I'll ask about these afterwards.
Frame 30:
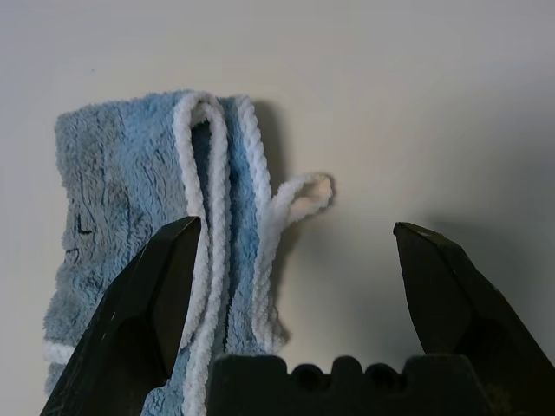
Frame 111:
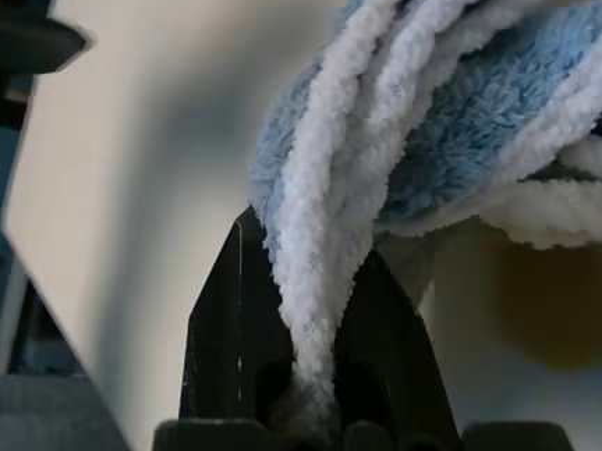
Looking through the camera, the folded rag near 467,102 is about 101 millimeters away.
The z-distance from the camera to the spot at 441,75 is 95 millimeters.
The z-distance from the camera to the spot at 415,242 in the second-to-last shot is 110 millimeters.
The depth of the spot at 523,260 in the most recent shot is 174 millimeters.
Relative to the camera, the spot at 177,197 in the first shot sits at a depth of 171 millimeters.
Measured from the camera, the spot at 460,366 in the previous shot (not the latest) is 62 millimeters away.
